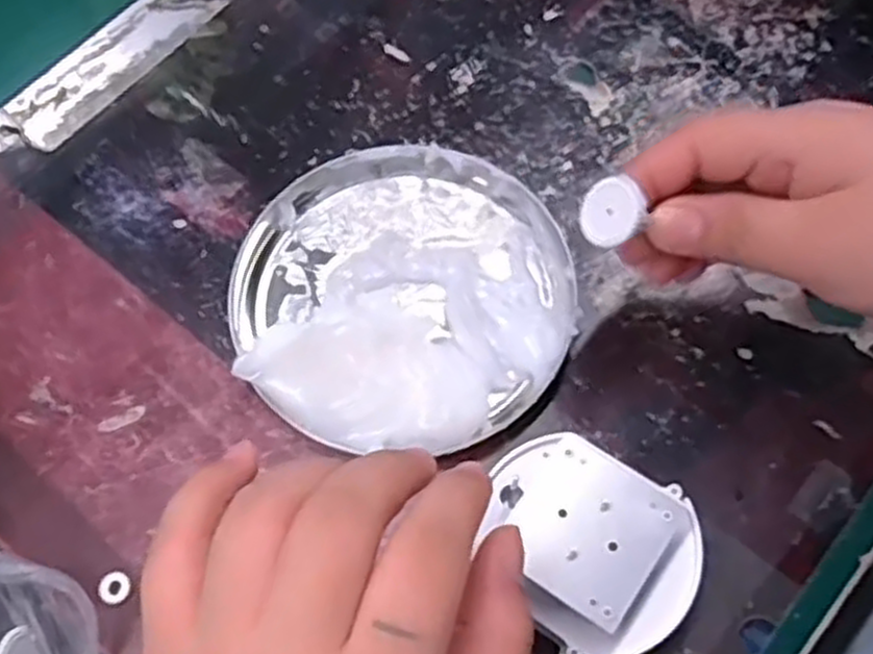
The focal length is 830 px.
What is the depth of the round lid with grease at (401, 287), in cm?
31.3
